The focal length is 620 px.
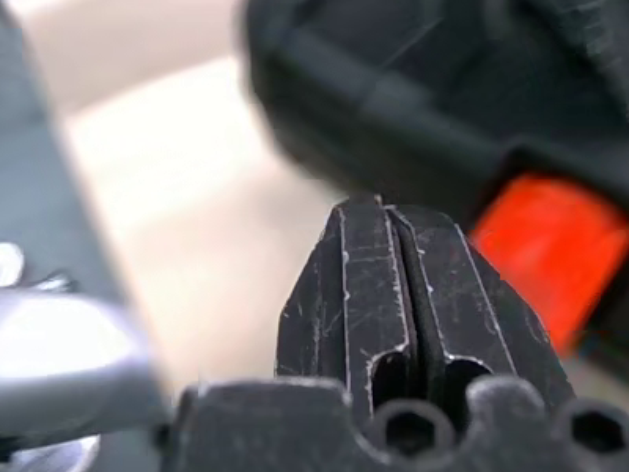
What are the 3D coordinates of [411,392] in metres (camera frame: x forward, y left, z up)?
(0.066, -0.010, -0.016)

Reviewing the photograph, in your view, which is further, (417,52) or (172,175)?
(172,175)

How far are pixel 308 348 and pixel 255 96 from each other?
15.1cm

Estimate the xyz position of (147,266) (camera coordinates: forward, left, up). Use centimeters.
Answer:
(20.5, 5.4, -1.0)

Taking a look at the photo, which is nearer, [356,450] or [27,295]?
[356,450]

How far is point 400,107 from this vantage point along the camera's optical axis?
0.154 meters

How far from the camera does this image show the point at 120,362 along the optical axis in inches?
16.23

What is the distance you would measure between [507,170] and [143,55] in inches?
6.94

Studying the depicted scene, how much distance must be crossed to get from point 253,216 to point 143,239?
0.123ft

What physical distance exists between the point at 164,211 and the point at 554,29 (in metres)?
0.136

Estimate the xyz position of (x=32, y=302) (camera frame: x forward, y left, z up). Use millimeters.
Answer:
(383, 169, -40)

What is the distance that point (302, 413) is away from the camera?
0.172 ft

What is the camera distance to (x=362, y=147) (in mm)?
172

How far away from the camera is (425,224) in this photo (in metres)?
0.082

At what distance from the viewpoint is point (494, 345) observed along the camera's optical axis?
0.063 m

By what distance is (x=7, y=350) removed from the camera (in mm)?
353

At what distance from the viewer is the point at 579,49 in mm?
138

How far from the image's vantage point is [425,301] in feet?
0.227

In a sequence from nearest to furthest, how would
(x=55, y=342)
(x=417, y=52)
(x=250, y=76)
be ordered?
(x=417, y=52) → (x=250, y=76) → (x=55, y=342)

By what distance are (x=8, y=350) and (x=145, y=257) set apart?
0.194 metres

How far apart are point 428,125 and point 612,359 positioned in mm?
74

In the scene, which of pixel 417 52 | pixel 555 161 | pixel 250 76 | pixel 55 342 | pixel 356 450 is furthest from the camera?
pixel 55 342

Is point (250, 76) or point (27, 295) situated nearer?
point (250, 76)
